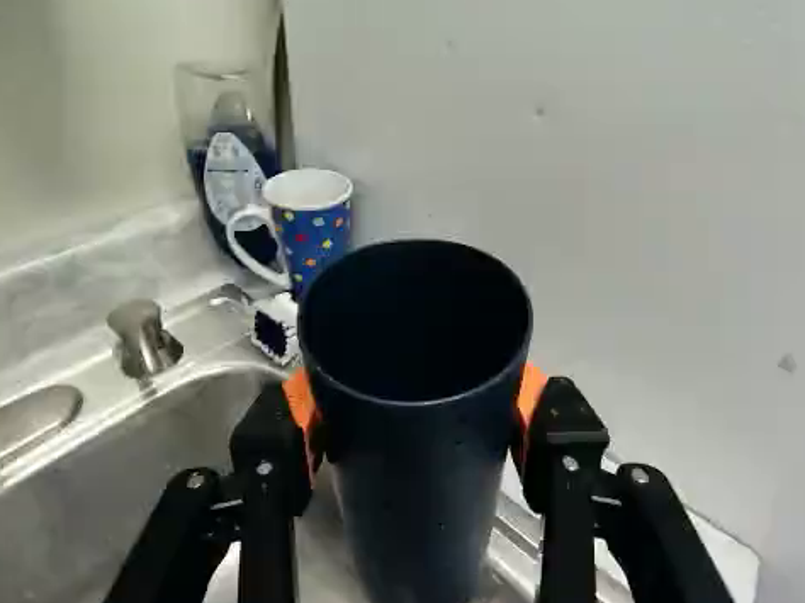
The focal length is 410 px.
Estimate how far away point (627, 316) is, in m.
0.296
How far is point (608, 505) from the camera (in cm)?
11.5
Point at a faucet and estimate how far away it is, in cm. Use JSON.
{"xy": [150, 349], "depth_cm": 37.7}
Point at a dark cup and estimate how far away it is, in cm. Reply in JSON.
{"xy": [415, 326], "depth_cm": 18.0}
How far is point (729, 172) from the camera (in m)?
0.223
